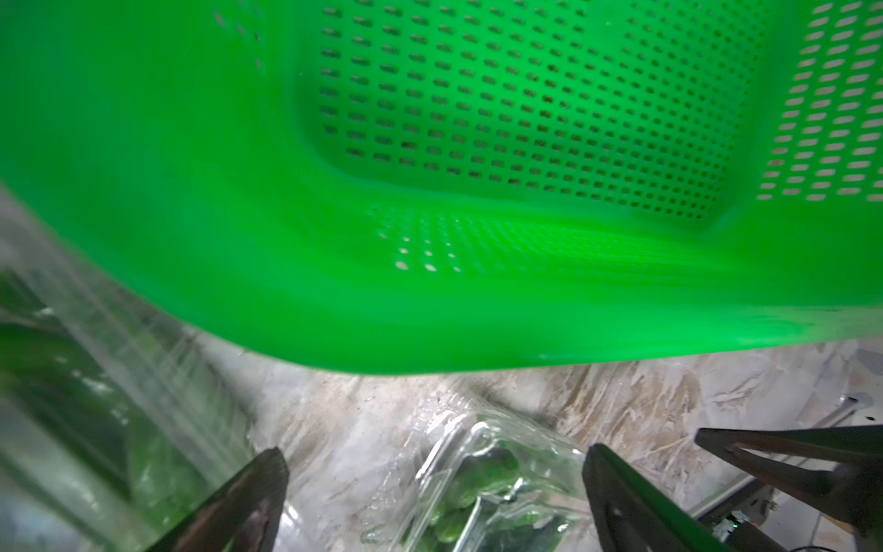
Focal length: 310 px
- gripper has to go left to reach the green basket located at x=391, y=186? (yes/no)
- yes
- What distance along the pointing axis separates the jaws from the green basket? Tell me briefly.
- 84 mm in the pointing direction.
- How much do I need to move up or down, in my own frame, to center the gripper on the green basket? Tell me briefly.
- 61 mm up.
